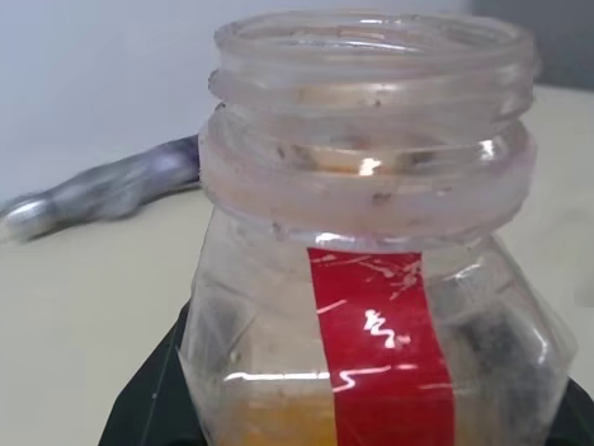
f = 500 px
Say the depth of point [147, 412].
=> 6.2 centimetres.
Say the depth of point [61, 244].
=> 40.1 centimetres.
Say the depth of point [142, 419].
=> 6.1 centimetres.
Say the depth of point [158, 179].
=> 44.8 centimetres.
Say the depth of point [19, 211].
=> 40.3 centimetres.
